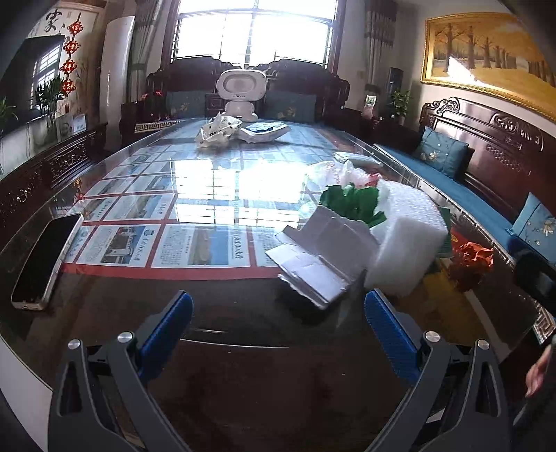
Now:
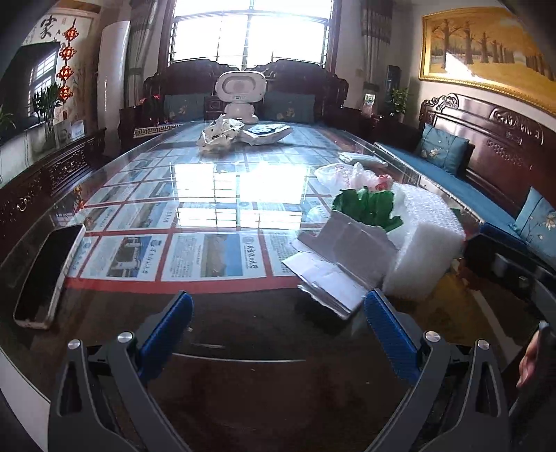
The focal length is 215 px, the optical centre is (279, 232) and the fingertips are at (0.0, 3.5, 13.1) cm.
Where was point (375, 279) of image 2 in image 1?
[357, 273]
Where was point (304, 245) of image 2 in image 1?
[289, 237]
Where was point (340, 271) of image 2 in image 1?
[321, 263]
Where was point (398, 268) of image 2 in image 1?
[378, 263]
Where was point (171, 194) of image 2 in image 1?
[166, 187]
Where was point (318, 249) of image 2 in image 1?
[301, 241]
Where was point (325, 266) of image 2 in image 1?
[307, 257]
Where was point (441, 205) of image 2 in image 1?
[425, 201]
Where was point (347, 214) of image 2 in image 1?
[332, 209]
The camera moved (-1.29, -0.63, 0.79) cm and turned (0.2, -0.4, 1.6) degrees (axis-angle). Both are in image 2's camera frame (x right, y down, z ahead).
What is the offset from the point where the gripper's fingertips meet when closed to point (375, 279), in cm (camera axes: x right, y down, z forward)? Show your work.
Match in image 1: (357, 273)
Lens distortion: too large to triangulate
Depth ≈ 16.9 cm
Right of the camera ≈ 8.3 cm
Down from the camera ≈ 4.1 cm
Offset = (right, down, depth) - fingertips = (8.3, 4.1, 16.9) - (0.0, 3.5, 13.1) = (8.3, 0.6, 3.8) cm
Between the fingers? no
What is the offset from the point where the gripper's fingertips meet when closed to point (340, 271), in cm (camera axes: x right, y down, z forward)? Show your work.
Match in image 1: (321, 263)
Lens distortion: too large to triangulate
Depth ≈ 17.4 cm
Right of the camera ≈ 5.2 cm
Down from the camera ≈ 3.3 cm
Offset = (right, down, depth) - fingertips = (5.2, 3.3, 17.4) - (0.0, 3.5, 13.1) = (5.2, -0.2, 4.3) cm
Between the fingers? no
